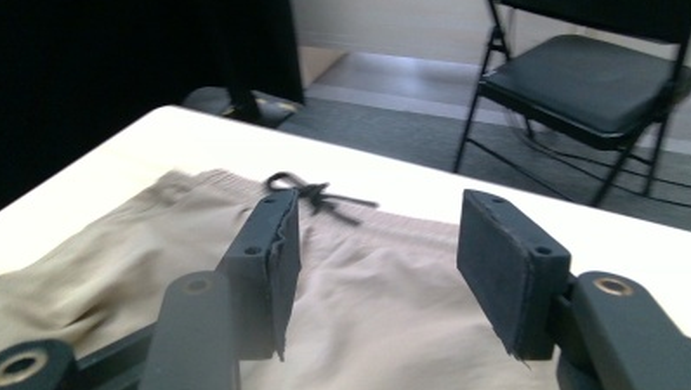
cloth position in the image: [136, 255]
